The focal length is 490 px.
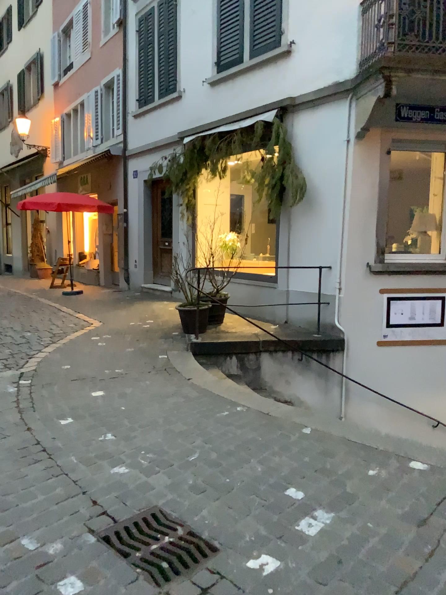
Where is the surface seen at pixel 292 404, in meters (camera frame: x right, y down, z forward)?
(0.57, 0.91, 3.94)

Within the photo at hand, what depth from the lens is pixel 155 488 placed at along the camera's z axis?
8.90 feet

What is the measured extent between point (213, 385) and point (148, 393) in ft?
1.95

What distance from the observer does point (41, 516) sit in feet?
7.95

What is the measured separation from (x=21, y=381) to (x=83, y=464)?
71.6 inches

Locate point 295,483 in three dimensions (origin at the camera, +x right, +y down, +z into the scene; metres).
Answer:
(0.41, 1.07, 2.74)

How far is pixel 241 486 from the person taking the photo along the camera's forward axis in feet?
8.95

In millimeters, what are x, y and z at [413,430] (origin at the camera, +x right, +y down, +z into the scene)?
(1291, 937, 3316)

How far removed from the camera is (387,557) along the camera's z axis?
2135mm

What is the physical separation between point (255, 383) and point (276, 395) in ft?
1.10

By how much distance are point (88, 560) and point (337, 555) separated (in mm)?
1086

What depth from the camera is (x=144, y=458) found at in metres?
3.04

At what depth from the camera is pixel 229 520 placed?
2.44 m

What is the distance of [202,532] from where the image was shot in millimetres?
2357

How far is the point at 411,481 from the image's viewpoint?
2.73 metres

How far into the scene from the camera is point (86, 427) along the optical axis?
11.4ft
